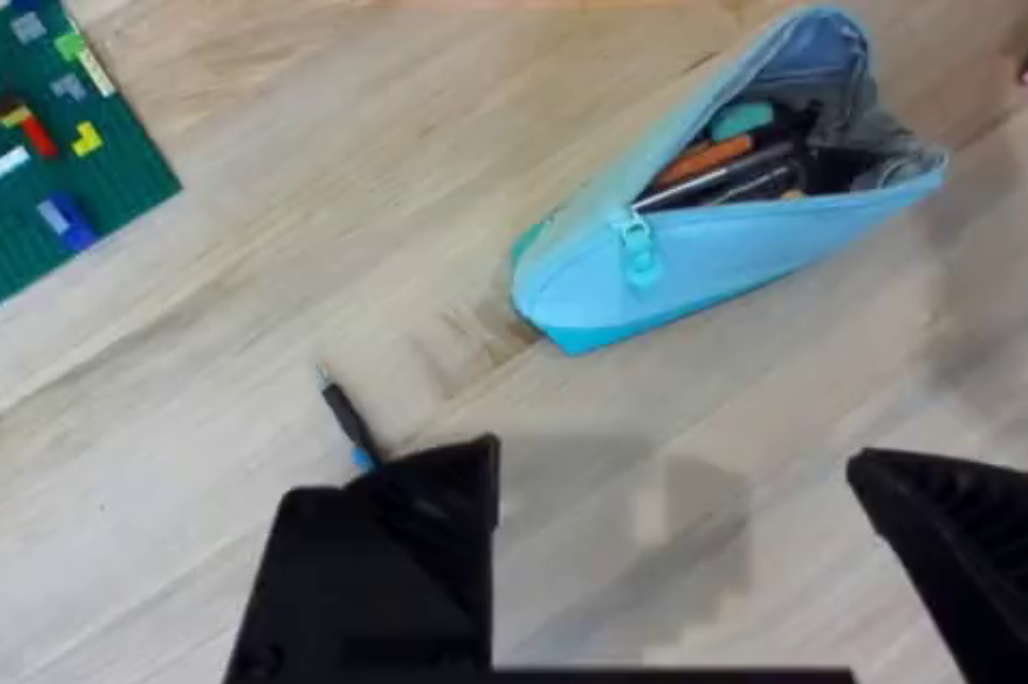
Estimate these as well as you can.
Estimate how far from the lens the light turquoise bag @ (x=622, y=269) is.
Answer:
~15.6 in
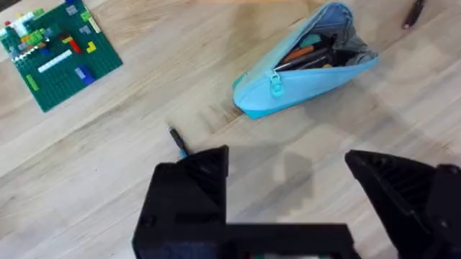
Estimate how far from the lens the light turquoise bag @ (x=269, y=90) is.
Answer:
~15.6 in
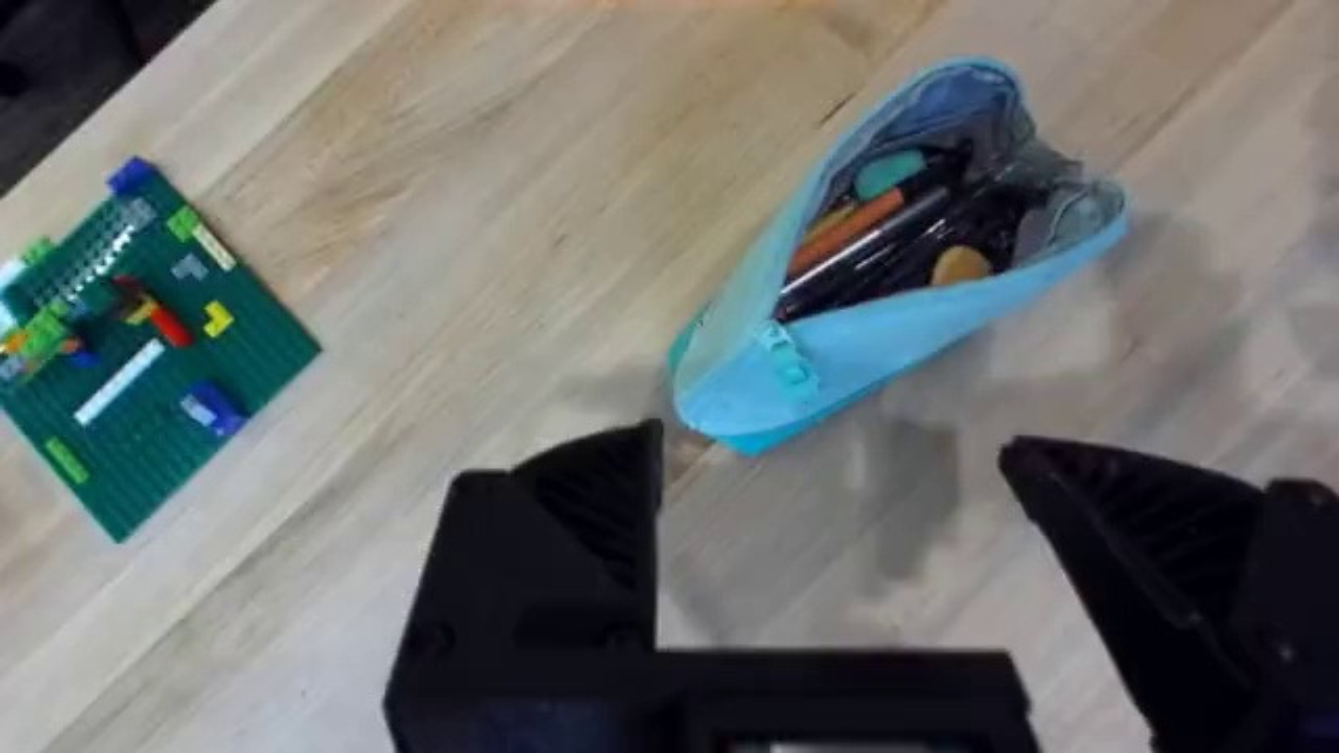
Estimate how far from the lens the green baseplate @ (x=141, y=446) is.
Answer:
~17.4 in
